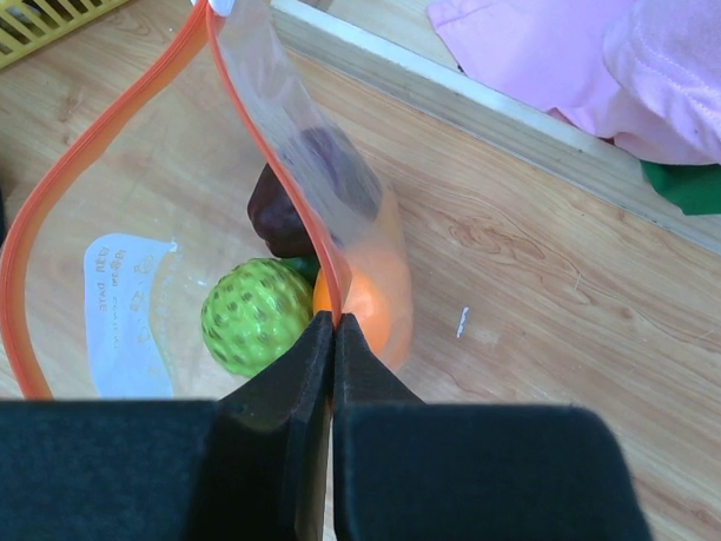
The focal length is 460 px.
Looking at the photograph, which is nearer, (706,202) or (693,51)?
(693,51)

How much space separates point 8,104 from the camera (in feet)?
1.355

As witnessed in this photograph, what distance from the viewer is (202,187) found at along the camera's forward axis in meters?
0.399

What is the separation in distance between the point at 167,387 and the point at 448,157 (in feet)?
1.005

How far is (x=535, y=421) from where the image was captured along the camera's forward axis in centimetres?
3.3

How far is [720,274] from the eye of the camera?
1.256ft

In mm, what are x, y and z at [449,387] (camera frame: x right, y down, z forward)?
(72, 94, 372)

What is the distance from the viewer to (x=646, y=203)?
14.49 inches

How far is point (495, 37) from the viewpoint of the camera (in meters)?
0.409

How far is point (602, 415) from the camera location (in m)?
0.367

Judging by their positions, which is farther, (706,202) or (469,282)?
(469,282)

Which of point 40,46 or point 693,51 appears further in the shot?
point 40,46

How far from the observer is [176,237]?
39.3 cm

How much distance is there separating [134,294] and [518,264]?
0.326 metres

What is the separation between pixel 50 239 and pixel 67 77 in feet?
0.508

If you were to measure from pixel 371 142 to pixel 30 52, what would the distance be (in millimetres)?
323

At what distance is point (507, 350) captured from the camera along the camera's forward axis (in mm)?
376

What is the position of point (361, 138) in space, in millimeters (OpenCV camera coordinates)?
(1, -117, 404)

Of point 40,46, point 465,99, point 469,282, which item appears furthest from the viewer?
point 40,46

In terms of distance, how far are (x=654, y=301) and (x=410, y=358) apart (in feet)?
0.686

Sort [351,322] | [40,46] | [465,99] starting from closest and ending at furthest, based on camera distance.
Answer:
[351,322] < [465,99] < [40,46]

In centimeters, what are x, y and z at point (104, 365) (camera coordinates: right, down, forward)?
(-21.3, 7.9, 37.7)

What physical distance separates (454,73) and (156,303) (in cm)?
30.7
